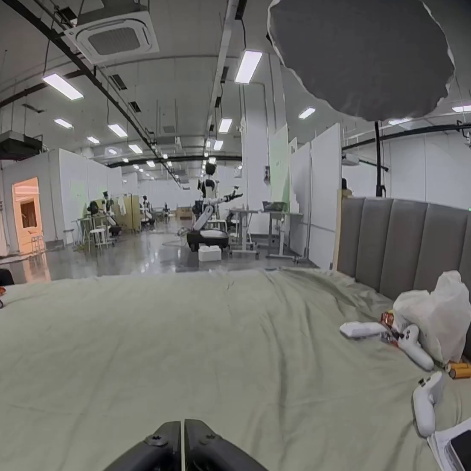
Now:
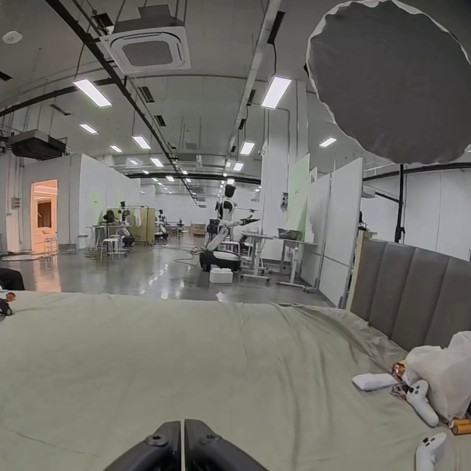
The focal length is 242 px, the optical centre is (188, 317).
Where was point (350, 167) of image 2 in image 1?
[328, 134]
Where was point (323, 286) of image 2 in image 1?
[312, 255]
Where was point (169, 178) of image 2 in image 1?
[149, 163]
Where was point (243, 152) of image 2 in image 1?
[221, 130]
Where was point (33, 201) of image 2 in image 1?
[15, 202]
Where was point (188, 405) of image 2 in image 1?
[173, 362]
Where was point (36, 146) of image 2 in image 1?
[12, 147]
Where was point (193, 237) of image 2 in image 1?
[180, 221]
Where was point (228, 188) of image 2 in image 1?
[208, 166]
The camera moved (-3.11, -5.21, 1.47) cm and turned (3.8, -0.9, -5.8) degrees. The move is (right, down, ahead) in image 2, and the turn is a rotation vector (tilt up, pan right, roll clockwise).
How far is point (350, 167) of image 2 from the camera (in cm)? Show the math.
Same point in image 1: (328, 134)
Lens distortion: too large to triangulate
Depth by eye ~ 201.3 cm
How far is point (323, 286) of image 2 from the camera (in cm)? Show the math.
Same point in image 1: (312, 255)
Lens distortion: too large to triangulate
Depth by eye ~ 300.5 cm
